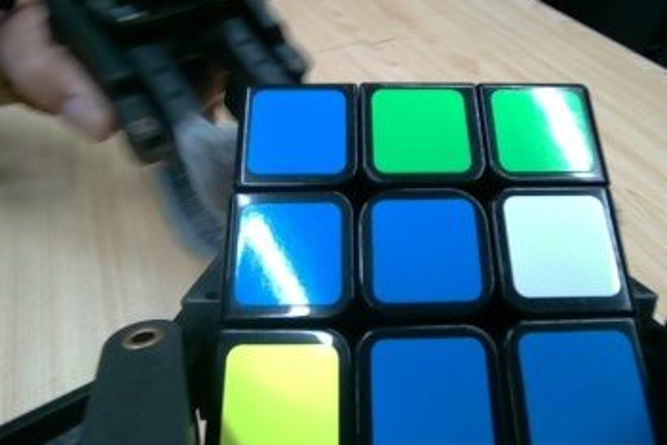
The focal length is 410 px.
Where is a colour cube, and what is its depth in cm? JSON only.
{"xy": [430, 322], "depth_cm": 6.9}
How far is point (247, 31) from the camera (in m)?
0.167
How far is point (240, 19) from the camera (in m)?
0.166
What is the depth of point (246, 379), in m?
0.065
